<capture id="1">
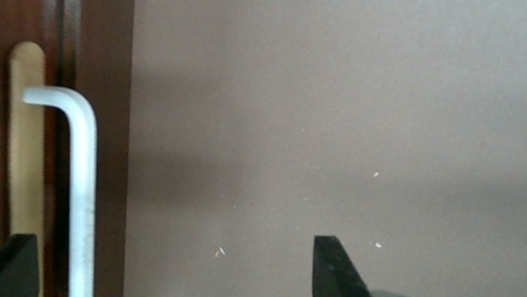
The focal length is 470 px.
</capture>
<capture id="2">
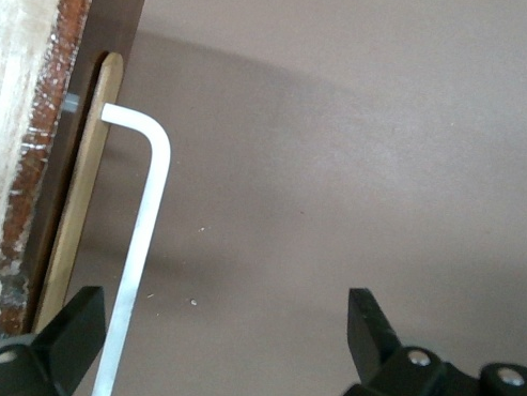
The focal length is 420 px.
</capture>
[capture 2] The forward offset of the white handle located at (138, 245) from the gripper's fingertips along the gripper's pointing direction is 3.3 inches.
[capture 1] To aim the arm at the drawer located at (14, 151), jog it 3.1 inches left and 1.0 inches up.
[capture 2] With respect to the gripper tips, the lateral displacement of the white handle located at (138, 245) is 2.3 inches left.
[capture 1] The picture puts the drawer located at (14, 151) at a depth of 8.5 inches.
